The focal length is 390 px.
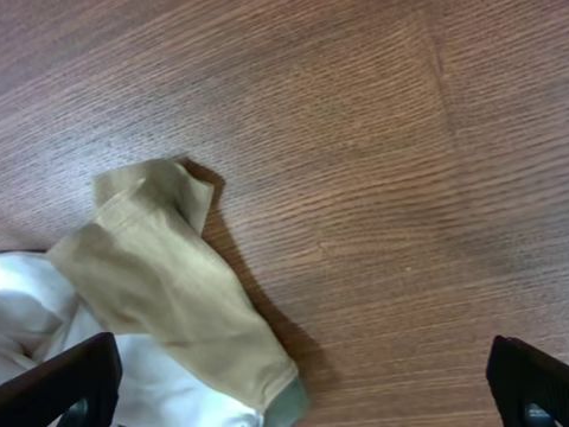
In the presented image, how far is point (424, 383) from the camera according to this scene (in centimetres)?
19.6

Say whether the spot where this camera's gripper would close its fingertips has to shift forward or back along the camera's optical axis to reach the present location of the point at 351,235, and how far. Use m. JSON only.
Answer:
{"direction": "forward", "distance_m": 0.097}

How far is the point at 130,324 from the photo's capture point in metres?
0.215

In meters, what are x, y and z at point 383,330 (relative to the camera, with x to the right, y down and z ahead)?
(0.052, 0.061, 0.197)

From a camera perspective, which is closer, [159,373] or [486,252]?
[486,252]

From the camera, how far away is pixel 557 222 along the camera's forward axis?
165mm

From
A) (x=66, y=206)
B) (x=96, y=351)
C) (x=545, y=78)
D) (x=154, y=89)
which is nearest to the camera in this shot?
(x=96, y=351)

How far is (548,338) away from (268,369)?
13.7 cm

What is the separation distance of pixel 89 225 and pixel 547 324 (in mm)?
240

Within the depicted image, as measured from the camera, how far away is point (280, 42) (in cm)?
18.5

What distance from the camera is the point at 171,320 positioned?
0.676 ft

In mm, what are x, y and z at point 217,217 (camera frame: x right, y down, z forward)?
(-36, 2, 211)

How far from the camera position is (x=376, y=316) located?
0.644 ft

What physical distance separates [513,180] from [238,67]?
0.142m

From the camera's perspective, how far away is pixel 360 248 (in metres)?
0.192

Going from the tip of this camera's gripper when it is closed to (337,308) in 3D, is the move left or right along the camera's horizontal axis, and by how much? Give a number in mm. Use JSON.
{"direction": "right", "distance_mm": 21}

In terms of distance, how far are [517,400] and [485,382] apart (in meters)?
0.127

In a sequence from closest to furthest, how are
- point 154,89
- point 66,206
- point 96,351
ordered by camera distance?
point 96,351, point 154,89, point 66,206

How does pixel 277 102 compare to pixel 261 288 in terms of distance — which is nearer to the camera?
pixel 277 102

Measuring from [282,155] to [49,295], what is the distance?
173 mm

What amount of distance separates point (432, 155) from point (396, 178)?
19 mm

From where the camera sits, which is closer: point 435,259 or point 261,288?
point 435,259

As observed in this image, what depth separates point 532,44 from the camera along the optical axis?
156mm

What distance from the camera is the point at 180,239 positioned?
0.677 feet

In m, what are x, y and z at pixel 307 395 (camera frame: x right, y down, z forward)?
(0.013, 0.103, 0.217)

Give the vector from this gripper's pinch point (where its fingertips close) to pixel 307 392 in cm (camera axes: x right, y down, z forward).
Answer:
(0.6, 6.6, 12.1)

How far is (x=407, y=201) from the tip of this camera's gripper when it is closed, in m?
0.109
